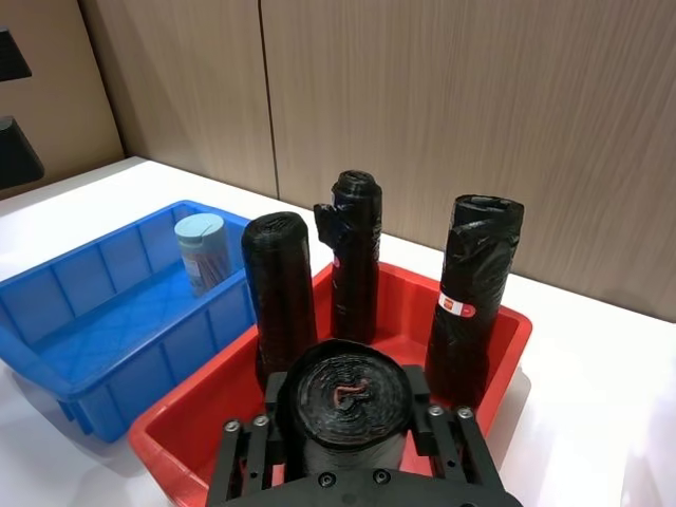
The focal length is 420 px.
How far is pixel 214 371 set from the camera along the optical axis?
27.9 cm

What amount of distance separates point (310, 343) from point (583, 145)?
0.317 m

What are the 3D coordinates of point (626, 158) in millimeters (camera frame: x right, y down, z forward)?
(264, -87, 374)

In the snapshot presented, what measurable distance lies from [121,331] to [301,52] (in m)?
0.382

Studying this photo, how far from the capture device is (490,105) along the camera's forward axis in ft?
1.372

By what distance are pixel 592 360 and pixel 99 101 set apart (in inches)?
33.64

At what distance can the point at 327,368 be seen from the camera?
15.0cm

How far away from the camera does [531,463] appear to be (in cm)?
29.7

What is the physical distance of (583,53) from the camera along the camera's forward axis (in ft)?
1.166

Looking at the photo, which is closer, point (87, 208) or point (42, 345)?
point (42, 345)

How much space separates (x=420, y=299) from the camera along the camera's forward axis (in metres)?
0.362

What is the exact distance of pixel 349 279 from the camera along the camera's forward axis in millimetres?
347

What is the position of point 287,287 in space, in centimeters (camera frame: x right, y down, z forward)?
(-3.0, 2.1, 25.7)

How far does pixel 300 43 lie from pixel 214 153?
25.9cm

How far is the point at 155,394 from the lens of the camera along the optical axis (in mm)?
326

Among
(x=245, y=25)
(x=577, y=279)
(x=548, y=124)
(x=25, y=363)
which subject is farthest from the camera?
(x=245, y=25)

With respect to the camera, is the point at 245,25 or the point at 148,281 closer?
the point at 148,281

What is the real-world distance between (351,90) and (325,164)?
4.33 inches

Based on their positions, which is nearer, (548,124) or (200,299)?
(200,299)

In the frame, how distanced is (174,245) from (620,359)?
48.1cm

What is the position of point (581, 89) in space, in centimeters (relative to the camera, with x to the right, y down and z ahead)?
(21.9, -14.8, 36.8)

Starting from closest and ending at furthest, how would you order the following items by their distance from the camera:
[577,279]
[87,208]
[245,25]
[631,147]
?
1. [631,147]
2. [577,279]
3. [245,25]
4. [87,208]

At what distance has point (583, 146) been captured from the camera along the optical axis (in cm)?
38.9
